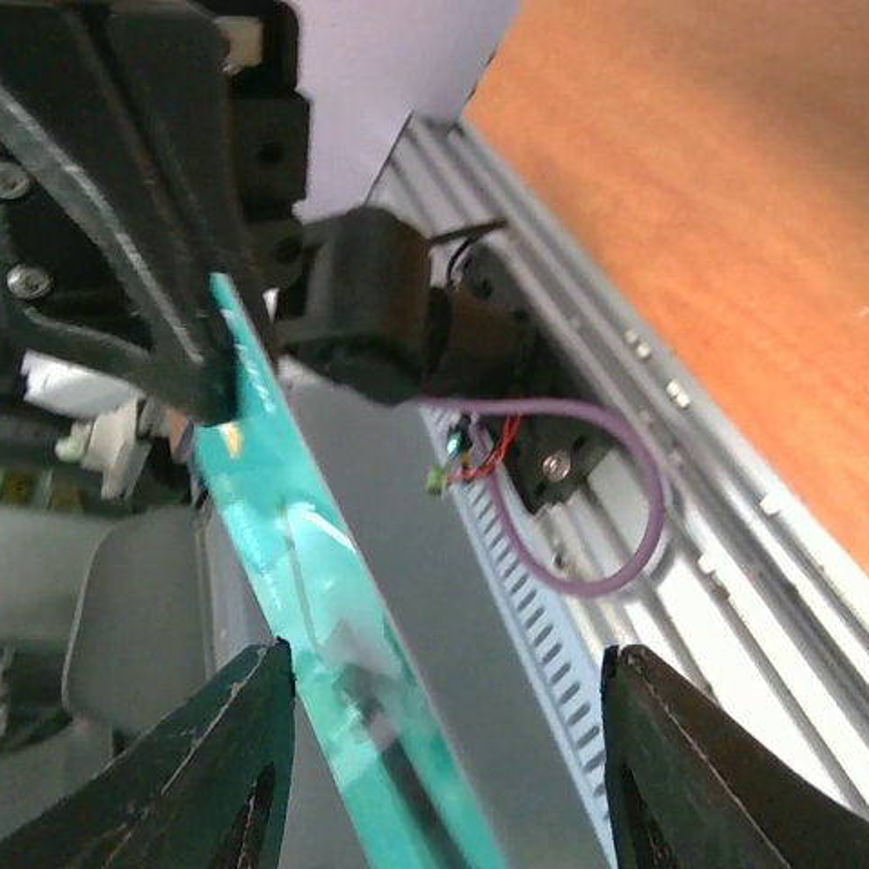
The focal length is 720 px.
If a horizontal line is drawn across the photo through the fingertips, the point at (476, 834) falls below it.
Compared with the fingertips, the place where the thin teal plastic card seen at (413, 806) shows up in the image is lower.
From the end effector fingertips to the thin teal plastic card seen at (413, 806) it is 16 millimetres.
